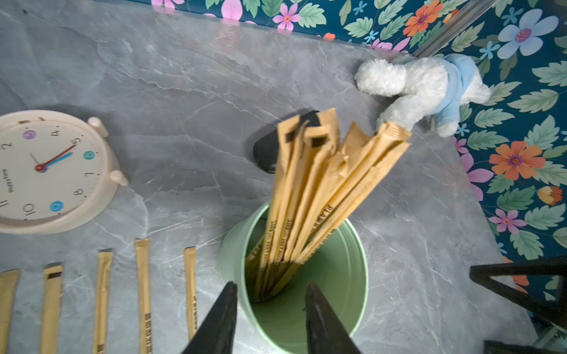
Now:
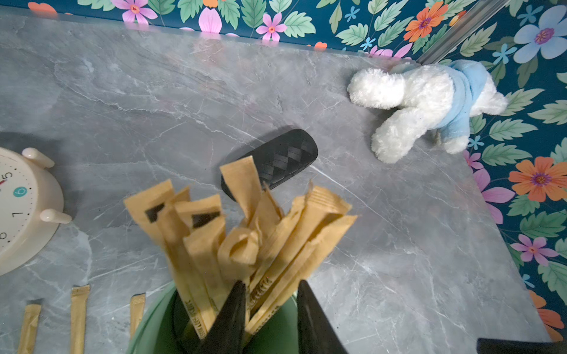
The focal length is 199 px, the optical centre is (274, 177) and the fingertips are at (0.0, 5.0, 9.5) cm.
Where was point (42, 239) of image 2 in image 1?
[107, 198]
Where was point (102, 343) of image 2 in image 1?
[163, 285]
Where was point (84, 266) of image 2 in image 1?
[142, 223]
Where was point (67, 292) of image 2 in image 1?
[130, 244]
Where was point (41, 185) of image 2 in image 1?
[107, 150]
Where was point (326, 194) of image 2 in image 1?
[394, 127]
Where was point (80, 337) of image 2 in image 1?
[146, 279]
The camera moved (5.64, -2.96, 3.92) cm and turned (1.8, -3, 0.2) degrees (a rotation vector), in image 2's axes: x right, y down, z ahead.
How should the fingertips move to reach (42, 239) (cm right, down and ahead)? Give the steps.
In image 1: (107, 198)
Lens distortion: small
With the camera's turn undone = (107, 198) rotated by (-1.8, 3, -0.2) degrees = (124, 204)
Disparity in x = 124 − 42 = 82 px
Pixels from centre = 124 − 274 = -150 px
Depth = (focal length × move right − pixels from centre × move ahead) / disparity = (199 × 5.64 − (-150) × 3.92) / 82 = (1122.36 − (-588)) / 82 = 1710.36 / 82 = 20.9 cm
Right of the camera ≈ -24.5 cm
Down from the camera ≈ 6.1 cm
Offset = (right, down, depth) − fingertips = (-24.5, 6.1, 20.9) − (0.0, 5.0, 9.5) = (-24.5, 1.1, 11.4) cm
Is that point where the fingertips would close? no
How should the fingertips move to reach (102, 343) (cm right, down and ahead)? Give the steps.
In image 1: (163, 285)
Lens distortion: small
With the camera's turn undone = (163, 285) rotated by (-1.8, 3, -0.2) degrees = (175, 290)
Disparity in x = 175 − 102 = 73 px
Pixels from centre = 175 − 274 = -99 px
Depth = (focal length × move right − pixels from centre × move ahead) / disparity = (199 × 5.64 − (-99) × 3.92) / 73 = (1122.36 − (-388.08)) / 73 = 1510.44 / 73 = 20.7 cm
Right of the camera ≈ -18.0 cm
Down from the camera ≈ 16.3 cm
Offset = (right, down, depth) − fingertips = (-18.0, 16.3, 20.7) − (0.0, 5.0, 9.5) = (-18.0, 11.3, 11.2) cm
Is that point where the fingertips would close? no
